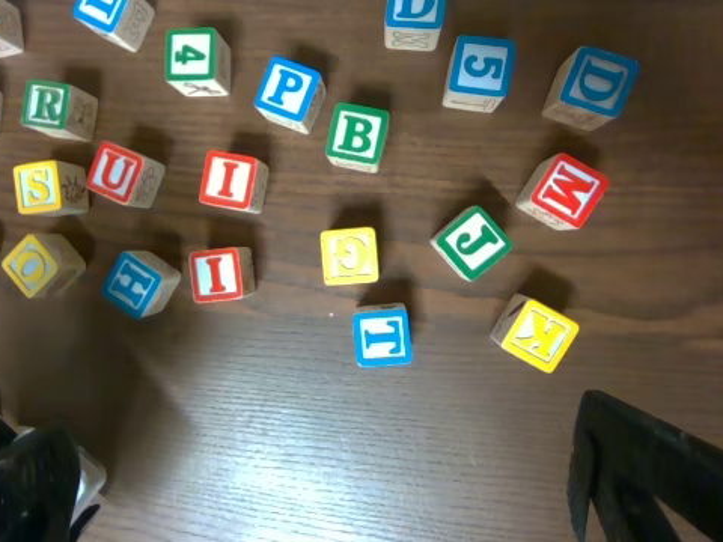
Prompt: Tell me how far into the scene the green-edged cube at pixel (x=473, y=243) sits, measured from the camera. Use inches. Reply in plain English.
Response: I'd estimate 10.2 inches.

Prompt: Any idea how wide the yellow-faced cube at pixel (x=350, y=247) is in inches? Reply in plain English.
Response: My estimate is 1.2 inches.

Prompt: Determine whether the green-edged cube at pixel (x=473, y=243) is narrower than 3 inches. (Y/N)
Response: Y

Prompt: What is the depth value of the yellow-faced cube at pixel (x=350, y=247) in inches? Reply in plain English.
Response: It's about 10.6 inches away.

